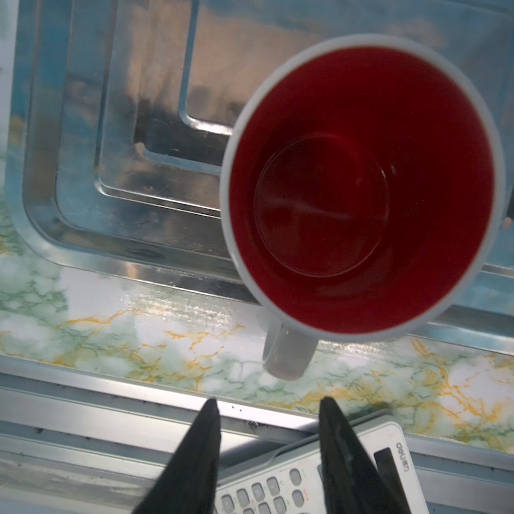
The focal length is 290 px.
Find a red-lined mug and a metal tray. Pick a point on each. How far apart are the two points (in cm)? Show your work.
Red-lined mug: at (364, 175), depth ≈ 16.2 cm
Metal tray: at (138, 77), depth ≈ 16.8 cm
Difference across the image ≈ 14.1 cm
Depth difference = 16.8 − 16.2 = 0.6 cm
Total distance = √(difference across the image² + depth difference²) = √(14.1² + 0.6²) = 14.1 cm
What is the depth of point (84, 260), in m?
0.17
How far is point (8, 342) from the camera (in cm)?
18.1
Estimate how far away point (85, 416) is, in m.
0.18
